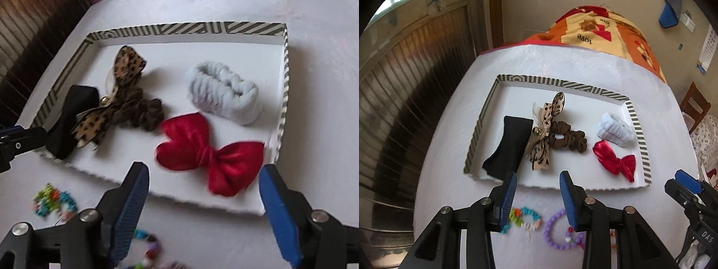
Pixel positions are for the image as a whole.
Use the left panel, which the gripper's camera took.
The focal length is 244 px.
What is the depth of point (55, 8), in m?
0.505
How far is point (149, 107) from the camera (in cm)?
27.5
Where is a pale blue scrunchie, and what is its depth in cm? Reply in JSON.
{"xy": [225, 92], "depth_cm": 22.9}
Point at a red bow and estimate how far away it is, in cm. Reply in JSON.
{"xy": [213, 152], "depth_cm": 22.3}
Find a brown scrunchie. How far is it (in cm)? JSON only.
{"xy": [121, 108], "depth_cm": 27.5}
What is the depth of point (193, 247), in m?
0.194
